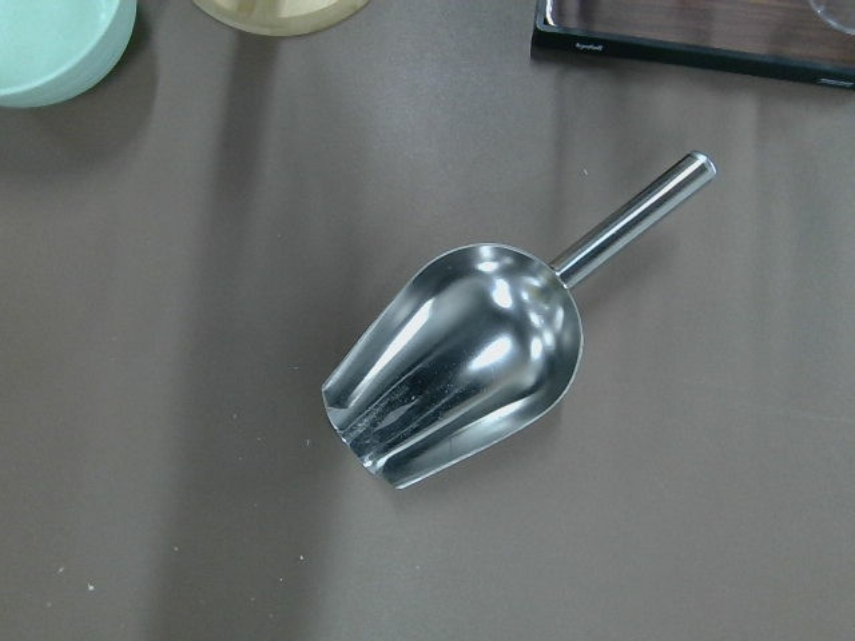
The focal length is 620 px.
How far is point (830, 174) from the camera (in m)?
0.362
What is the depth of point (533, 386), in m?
0.322
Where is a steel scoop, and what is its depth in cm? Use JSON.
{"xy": [453, 359], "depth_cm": 32.7}
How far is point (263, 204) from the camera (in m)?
0.359
